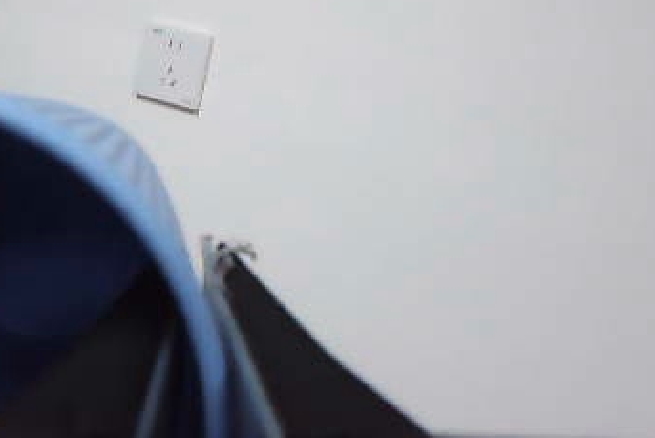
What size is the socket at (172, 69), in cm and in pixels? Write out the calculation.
Real size ≈ 9.1 cm
Opposite edges: (164, 106), (182, 26)
Size in pixels = √((182 − 164)² + (106 − 26)²) = 82 px
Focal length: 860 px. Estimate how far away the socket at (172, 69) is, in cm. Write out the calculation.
Distance from the camera = focal length × real size / size in pixels = 860 × 9.1 / 82 = 95.4 cm
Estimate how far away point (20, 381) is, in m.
0.186
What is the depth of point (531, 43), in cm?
80.6
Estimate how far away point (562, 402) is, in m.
0.793
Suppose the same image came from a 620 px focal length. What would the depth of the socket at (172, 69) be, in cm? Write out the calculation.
Distance from the camera = focal length × real size / size in pixels = 620 × 9.1 / 82 = 68.8 cm
